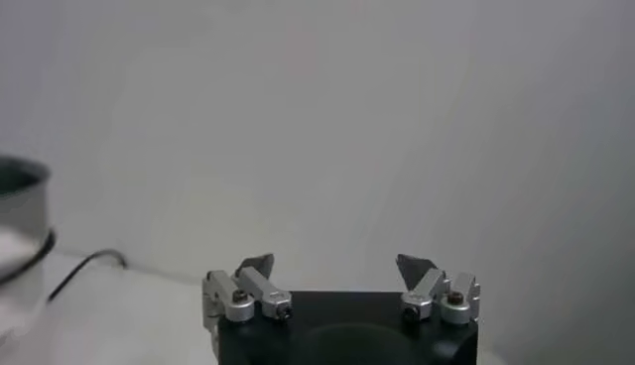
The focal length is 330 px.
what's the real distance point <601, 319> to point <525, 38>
40.2 cm
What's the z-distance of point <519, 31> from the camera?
40.1 cm
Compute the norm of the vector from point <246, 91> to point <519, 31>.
37.3 cm
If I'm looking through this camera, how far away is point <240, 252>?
53.4 cm
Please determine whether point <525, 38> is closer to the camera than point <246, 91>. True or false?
True
